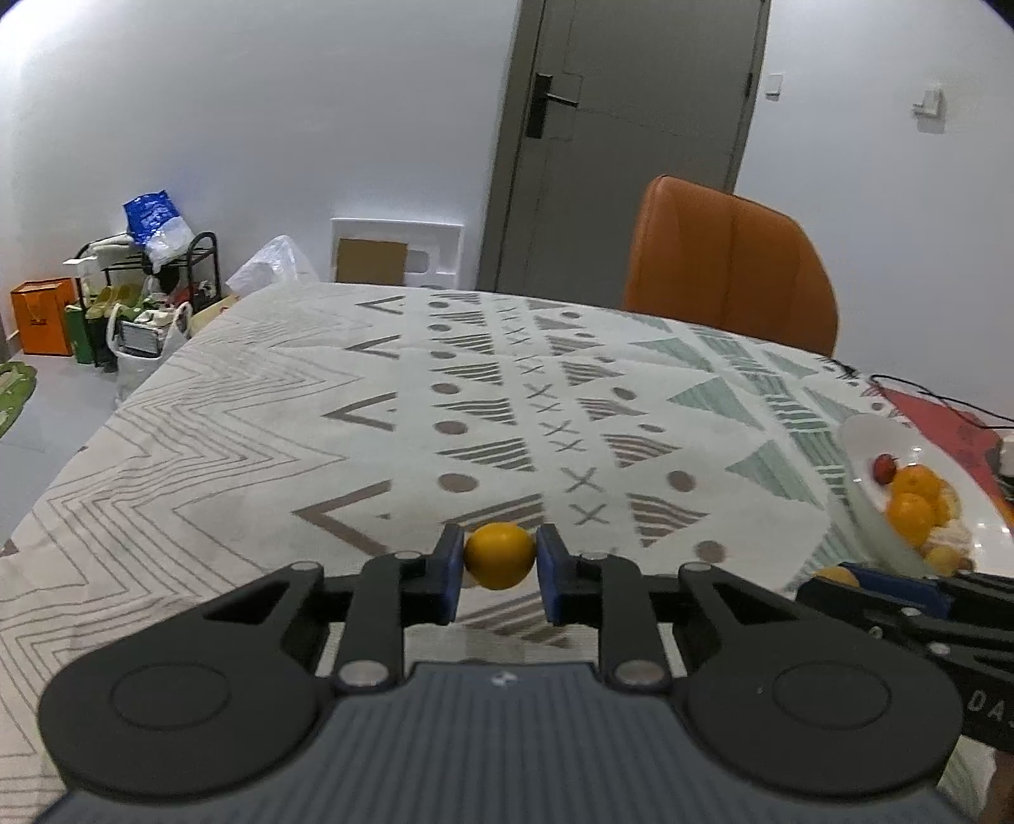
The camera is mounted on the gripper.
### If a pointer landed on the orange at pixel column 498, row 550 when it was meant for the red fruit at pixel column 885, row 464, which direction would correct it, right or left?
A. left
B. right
B. right

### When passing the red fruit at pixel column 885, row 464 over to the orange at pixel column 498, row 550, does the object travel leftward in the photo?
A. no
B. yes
B. yes

